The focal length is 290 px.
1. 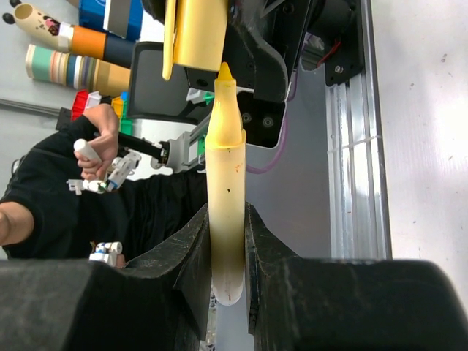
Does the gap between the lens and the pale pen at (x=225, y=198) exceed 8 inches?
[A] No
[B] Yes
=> A
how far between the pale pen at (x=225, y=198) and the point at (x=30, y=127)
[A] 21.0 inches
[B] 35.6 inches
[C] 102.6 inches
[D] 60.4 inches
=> C
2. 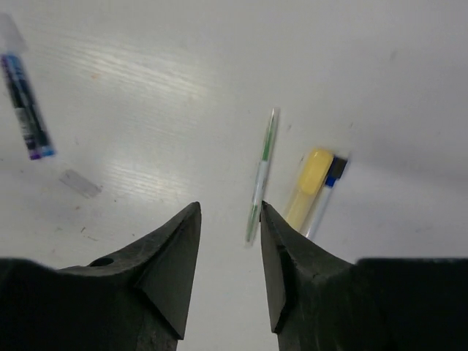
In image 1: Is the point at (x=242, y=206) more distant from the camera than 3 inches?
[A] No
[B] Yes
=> B
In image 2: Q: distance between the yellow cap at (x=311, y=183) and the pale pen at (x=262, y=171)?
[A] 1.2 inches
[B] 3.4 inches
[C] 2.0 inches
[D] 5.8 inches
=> C
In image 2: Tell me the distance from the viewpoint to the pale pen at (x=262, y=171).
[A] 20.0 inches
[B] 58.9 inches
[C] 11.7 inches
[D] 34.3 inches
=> C
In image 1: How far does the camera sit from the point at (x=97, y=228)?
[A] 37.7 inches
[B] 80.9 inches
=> A
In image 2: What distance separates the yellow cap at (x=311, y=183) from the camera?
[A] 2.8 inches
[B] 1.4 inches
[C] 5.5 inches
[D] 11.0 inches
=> D
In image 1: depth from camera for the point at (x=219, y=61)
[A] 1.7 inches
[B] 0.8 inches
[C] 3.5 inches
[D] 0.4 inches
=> C
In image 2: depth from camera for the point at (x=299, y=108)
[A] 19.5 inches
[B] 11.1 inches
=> B
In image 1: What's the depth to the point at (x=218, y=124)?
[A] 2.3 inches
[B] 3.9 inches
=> B
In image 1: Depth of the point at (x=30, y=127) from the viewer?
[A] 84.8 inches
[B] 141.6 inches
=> A
